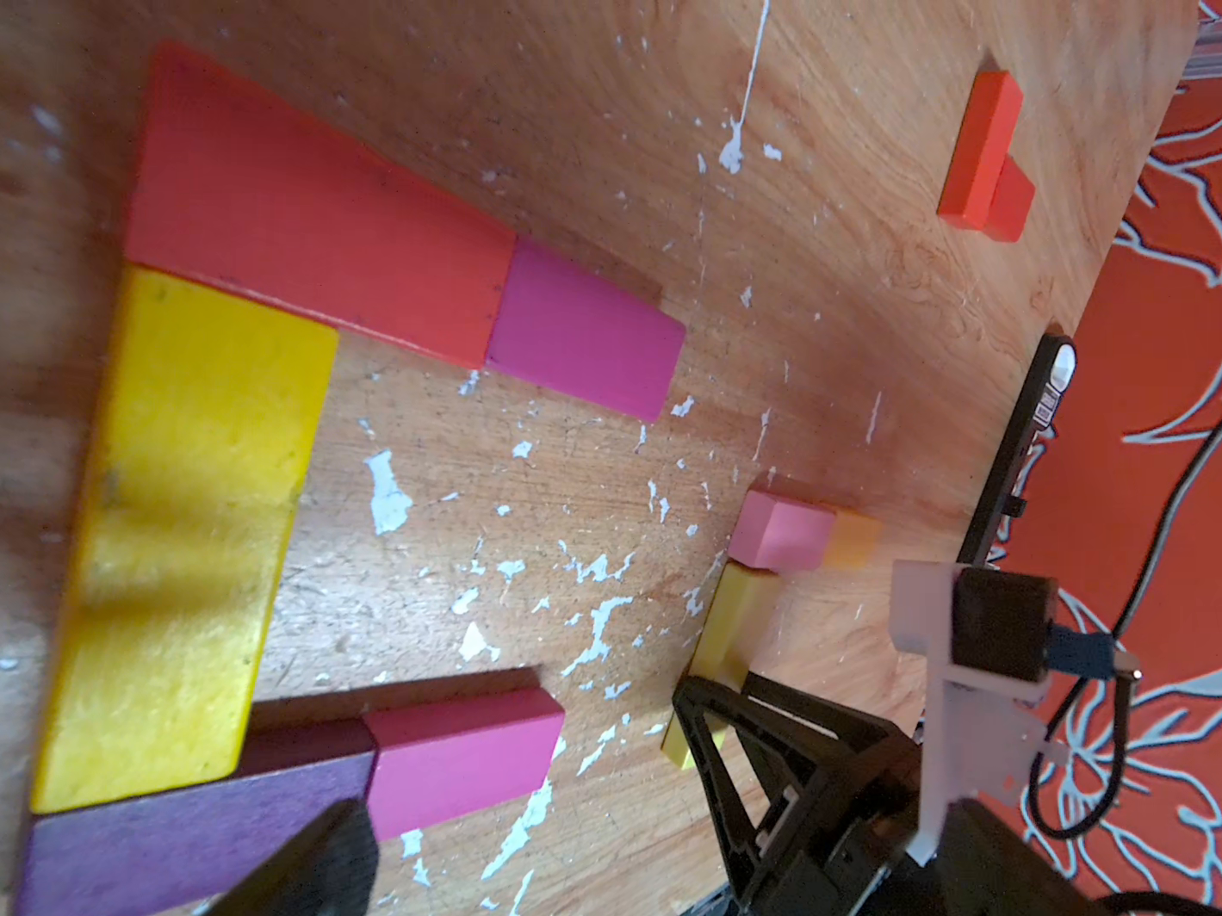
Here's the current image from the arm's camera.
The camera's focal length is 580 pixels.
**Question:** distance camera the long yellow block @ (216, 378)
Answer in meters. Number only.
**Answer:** 0.096

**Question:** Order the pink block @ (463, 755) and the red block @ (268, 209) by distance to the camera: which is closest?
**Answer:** red block

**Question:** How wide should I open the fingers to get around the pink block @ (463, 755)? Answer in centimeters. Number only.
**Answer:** 3.2

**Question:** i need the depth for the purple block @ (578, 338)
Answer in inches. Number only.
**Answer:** 5.6

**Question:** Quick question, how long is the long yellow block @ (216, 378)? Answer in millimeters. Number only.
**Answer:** 88

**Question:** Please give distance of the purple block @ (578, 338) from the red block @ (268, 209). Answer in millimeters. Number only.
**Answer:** 67

